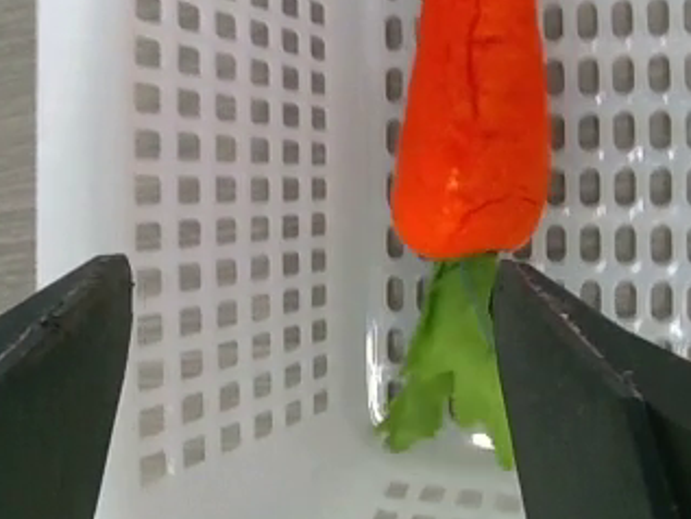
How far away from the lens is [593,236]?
0.242 metres

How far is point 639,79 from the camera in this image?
235mm

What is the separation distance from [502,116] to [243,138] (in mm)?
65

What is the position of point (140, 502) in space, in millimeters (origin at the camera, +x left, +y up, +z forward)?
(45, -53, 190)

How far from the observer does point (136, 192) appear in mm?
185

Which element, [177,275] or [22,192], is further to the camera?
[22,192]

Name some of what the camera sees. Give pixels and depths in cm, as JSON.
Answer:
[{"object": "orange carrot", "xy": [478, 3], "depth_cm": 20.4}]

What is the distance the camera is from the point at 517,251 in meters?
0.248

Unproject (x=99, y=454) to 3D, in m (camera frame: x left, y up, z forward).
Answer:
(0.037, -0.029, 0.129)

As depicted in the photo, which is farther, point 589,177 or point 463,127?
point 589,177

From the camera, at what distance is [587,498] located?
9.9cm

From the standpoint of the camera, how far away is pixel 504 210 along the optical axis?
21.1 centimetres

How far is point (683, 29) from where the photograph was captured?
9.08 inches

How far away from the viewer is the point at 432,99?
21.0 cm

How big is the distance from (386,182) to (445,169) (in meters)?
0.051

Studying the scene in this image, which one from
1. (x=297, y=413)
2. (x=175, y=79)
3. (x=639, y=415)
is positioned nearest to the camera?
(x=639, y=415)

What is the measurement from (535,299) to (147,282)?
0.321ft

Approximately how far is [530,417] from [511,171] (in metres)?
0.098
